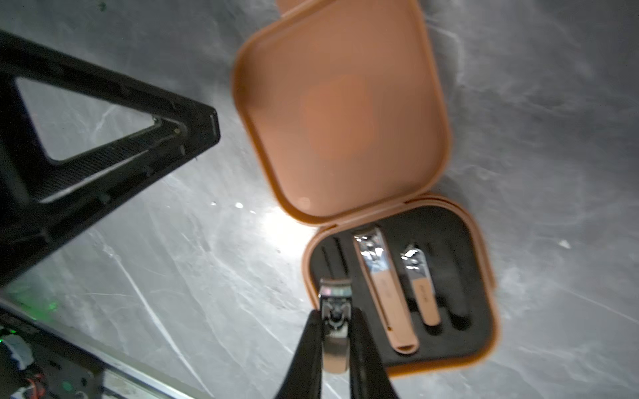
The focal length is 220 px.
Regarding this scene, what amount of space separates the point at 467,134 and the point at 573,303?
120mm

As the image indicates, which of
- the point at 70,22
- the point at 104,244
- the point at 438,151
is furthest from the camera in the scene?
the point at 104,244

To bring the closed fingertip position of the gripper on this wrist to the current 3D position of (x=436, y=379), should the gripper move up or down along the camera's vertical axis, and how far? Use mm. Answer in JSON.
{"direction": "down", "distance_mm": 77}

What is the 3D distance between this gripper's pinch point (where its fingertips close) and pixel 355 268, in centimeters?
5.2

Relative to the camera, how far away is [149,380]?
0.718ft

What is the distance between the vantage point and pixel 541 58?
119 mm

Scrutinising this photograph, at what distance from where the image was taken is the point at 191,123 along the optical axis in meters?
0.092

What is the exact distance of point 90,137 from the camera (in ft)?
0.586

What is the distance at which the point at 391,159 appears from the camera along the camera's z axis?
0.427 feet

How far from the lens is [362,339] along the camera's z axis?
2.85 inches

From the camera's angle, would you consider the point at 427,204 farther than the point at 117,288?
No

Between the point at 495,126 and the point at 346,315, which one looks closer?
the point at 346,315

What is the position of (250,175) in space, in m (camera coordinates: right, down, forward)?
(-0.054, -0.014, 0.161)

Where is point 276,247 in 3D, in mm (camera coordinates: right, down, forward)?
(-36, 36, 168)

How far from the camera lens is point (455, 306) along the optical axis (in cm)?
13.9

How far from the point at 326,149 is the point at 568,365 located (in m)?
0.208

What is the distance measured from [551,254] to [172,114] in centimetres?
21.3

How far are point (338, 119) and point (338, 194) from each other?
41 millimetres

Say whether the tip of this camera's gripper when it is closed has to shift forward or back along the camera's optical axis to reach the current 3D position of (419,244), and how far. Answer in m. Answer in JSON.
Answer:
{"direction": "forward", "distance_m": 0.040}

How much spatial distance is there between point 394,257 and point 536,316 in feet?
0.334

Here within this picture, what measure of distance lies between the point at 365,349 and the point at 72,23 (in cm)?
27.2

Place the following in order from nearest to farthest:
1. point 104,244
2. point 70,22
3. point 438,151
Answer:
point 438,151, point 70,22, point 104,244

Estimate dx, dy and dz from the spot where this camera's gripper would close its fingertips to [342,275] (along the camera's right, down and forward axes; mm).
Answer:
(11, -2, 51)

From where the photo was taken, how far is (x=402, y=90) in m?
0.123

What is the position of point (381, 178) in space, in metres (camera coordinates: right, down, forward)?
(0.034, -0.010, 0.133)

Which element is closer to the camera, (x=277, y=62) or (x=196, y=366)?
(x=277, y=62)

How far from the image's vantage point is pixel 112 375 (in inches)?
8.93
